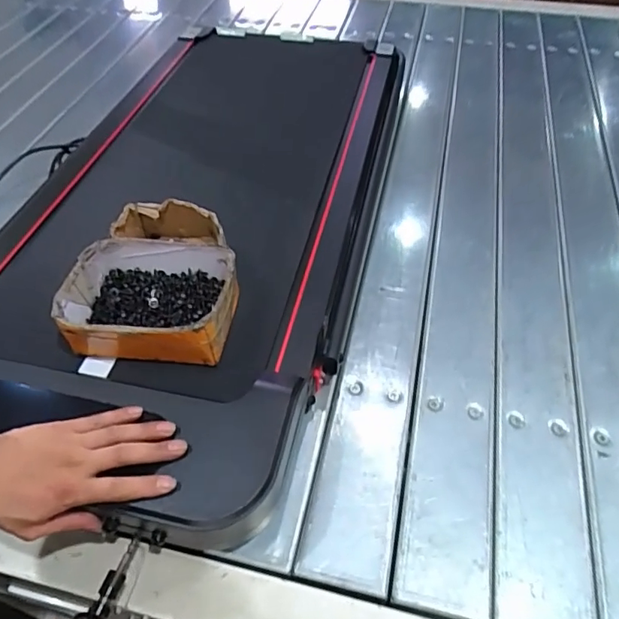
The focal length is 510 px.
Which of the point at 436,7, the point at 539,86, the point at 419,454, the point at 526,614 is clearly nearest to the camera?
the point at 526,614

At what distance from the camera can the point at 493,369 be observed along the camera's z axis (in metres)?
0.657

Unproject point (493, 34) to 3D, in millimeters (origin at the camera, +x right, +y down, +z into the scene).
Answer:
(472, -705, 1298)

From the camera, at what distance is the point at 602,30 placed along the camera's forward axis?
1.329 metres

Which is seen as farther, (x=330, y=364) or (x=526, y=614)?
(x=330, y=364)

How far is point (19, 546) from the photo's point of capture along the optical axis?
0.538m

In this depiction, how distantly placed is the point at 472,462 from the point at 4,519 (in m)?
0.471

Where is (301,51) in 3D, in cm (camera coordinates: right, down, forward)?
(-1.8, -58.3, 114.5)

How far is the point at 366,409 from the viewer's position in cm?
63.2

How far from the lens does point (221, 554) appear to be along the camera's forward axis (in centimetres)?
53.1

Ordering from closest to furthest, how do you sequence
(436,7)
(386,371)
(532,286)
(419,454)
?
(419,454) → (386,371) → (532,286) → (436,7)

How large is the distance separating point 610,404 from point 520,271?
234 millimetres

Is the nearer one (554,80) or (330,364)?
(330,364)

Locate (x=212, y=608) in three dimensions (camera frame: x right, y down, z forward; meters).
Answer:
(-0.095, 0.291, 0.493)

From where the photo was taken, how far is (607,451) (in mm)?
592

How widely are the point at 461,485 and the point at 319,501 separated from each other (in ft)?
0.523

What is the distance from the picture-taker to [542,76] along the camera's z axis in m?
1.143

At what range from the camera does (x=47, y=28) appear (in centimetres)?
167.0

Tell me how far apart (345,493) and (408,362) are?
0.190 meters

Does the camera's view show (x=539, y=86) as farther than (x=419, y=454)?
Yes

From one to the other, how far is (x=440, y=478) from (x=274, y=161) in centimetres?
74.8

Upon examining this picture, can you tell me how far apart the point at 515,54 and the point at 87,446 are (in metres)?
1.287

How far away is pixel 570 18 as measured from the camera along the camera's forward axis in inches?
53.18
